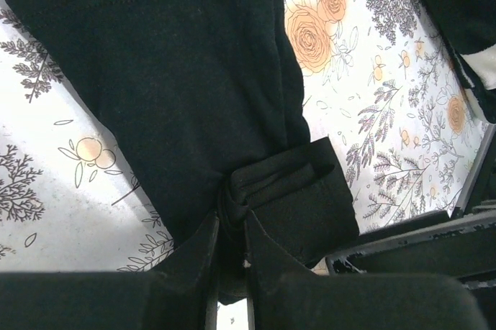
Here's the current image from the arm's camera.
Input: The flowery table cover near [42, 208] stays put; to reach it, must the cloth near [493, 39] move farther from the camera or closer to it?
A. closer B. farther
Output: A. closer
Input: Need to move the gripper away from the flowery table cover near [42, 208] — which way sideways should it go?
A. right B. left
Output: A. right
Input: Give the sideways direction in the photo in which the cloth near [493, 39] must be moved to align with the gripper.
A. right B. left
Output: B. left
